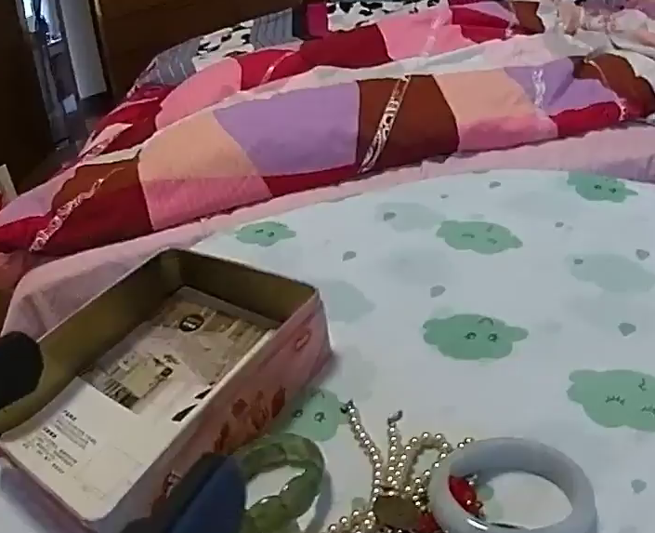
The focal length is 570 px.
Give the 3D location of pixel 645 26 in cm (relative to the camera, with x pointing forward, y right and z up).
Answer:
(119.2, 76.7, 63.3)

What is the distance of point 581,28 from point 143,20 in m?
2.563

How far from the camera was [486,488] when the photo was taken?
9.87 inches

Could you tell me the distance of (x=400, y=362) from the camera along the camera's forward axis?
0.345 meters

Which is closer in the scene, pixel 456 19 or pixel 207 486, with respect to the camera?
pixel 207 486

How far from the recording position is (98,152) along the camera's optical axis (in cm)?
126.7

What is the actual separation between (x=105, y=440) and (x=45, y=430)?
0.050 m

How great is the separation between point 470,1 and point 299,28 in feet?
2.286

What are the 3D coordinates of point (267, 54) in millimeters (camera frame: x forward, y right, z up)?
(1255, -158, 483)

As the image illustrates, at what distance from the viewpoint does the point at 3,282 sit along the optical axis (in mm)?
977

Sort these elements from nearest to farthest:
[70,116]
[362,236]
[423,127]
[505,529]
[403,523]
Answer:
[505,529] → [403,523] → [362,236] → [423,127] → [70,116]

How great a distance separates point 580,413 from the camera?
27.4cm

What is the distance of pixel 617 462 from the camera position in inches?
9.43

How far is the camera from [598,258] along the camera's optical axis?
386 millimetres

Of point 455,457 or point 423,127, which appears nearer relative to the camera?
point 455,457

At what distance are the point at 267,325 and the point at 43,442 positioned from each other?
0.177 meters

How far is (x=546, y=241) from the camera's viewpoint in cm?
41.8
